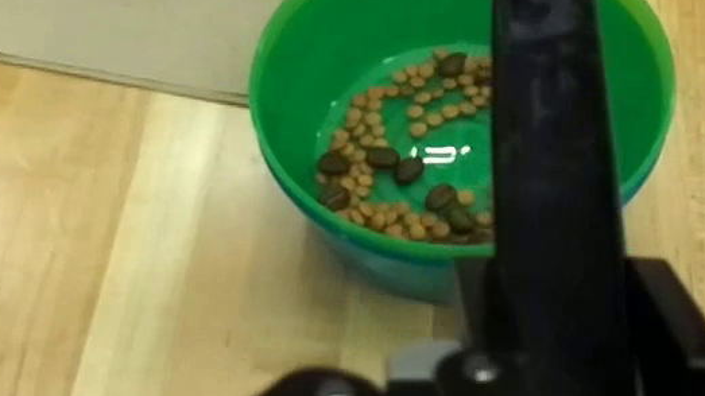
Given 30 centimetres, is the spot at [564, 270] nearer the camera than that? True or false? True
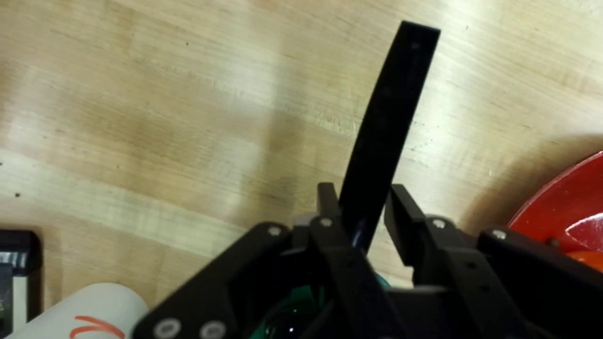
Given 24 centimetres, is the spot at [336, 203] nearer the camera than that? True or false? True
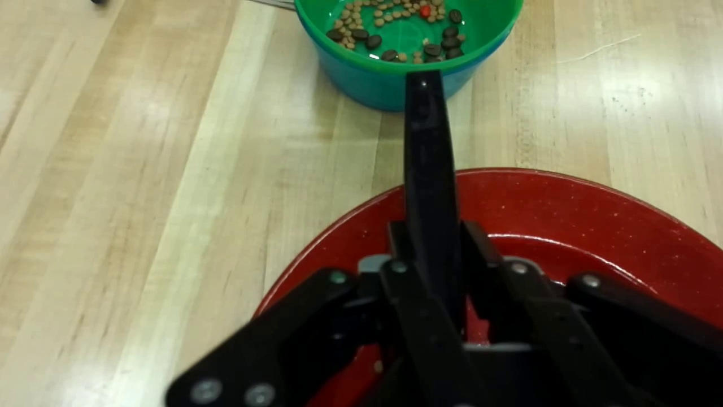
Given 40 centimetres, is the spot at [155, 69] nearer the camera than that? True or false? True
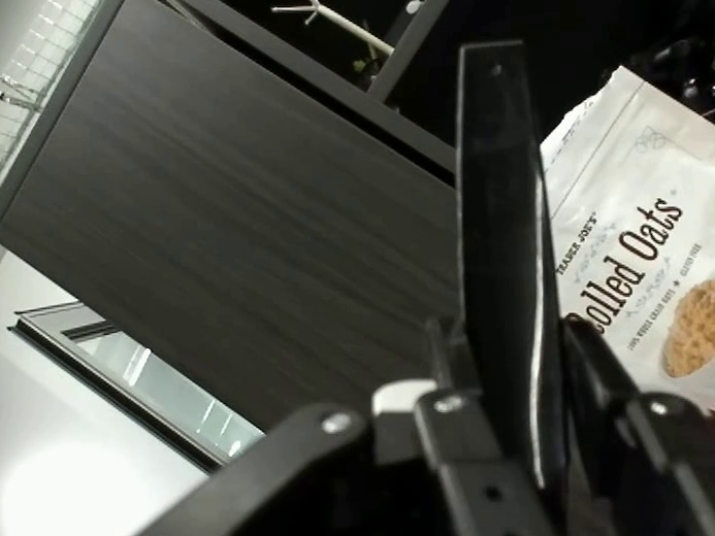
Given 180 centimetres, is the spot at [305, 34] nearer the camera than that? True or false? True
